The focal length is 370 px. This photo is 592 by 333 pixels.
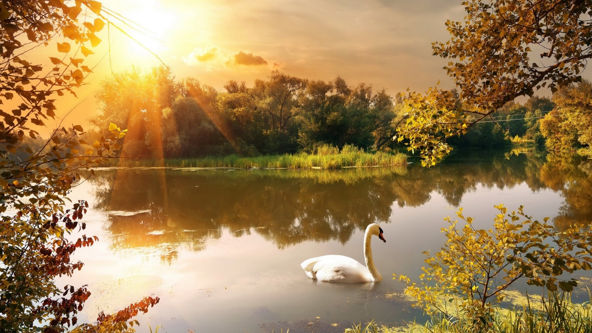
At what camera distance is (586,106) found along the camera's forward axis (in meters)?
21.8

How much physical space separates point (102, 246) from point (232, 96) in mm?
25931

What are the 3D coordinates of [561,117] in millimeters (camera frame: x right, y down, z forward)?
(20755, -3840, 29681)

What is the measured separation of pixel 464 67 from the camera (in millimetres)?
3848

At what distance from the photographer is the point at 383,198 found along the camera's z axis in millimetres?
11769

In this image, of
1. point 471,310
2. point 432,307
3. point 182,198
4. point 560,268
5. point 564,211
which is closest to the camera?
point 560,268

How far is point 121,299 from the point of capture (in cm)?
471

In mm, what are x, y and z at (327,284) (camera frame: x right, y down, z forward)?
(435, 1635, 5140)

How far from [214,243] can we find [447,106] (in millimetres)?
5212

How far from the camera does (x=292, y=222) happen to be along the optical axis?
30.0 feet

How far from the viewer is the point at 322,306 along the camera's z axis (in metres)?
4.46

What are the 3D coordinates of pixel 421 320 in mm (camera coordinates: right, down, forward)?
(1356, 1673, 4041)

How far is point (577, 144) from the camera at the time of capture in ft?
106

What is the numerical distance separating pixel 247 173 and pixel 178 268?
1449 cm

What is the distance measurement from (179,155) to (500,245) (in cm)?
2796

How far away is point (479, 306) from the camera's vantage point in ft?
8.39

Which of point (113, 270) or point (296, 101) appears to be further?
point (296, 101)

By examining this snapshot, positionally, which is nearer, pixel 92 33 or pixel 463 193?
pixel 92 33

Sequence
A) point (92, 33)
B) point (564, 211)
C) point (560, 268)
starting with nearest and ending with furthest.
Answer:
point (92, 33)
point (560, 268)
point (564, 211)

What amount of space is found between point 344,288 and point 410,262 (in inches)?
58.4

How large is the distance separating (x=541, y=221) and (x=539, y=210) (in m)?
1.35

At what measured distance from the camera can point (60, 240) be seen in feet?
8.04

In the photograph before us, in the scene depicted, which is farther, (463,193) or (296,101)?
(296,101)
